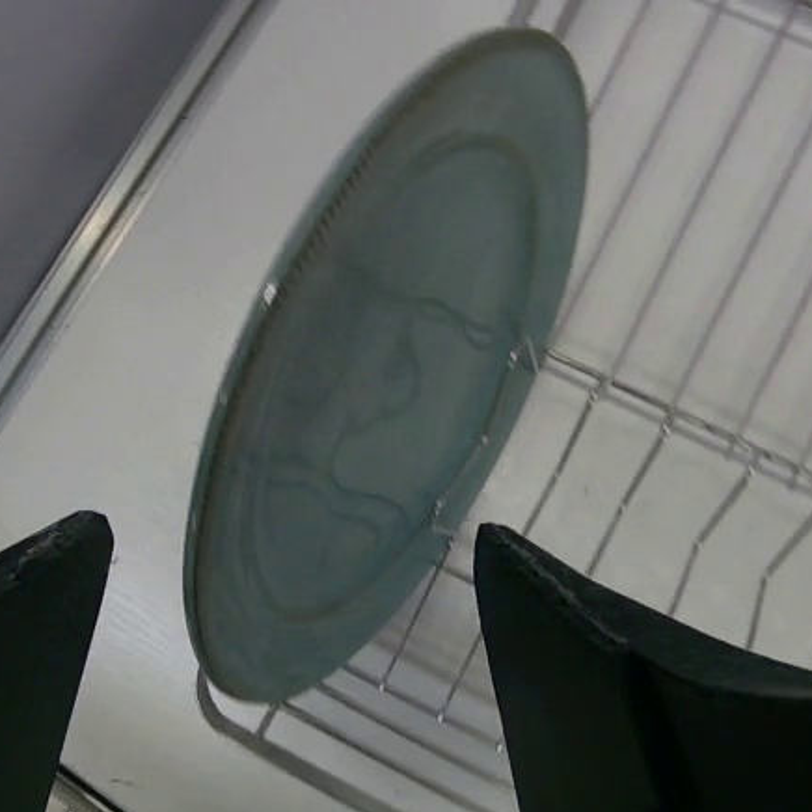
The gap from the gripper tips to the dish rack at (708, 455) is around 275mm.
